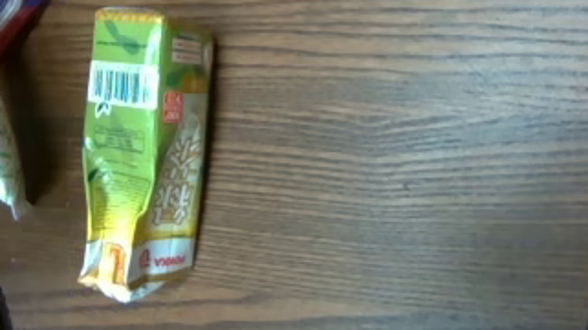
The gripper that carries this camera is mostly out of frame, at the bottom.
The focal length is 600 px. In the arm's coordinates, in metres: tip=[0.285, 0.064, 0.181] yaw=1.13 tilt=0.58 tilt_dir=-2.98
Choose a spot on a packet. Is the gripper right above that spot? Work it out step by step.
Packet: pixel (151, 52)
Where the gripper would land: (442, 190)
Offset right in the picture ≈ -0.122 m
Offset up in the picture ≈ 0.063 m
Picture right, in the arm's axes = (cos(yaw), sin(yaw)) = (cos(1.13), sin(1.13)) = (0.427, 0.904)
Picture up, in the arm's axes = (-sin(yaw), cos(yaw)) = (-0.904, 0.427)
Move = offset right × picture right + offset up × picture up = -0.122 × (0.427, 0.904) + 0.063 × (-0.904, 0.427) = (-0.109, -0.083) m
Goal = tip + move = (0.285, 0.064) + (-0.109, -0.083) = (0.176, -0.019) m
Distance to move = √((-0.109)² + (-0.083)²) = 0.137 m
Lined up (within 0.02 m)? 0.137 ≥ 0.02, so no
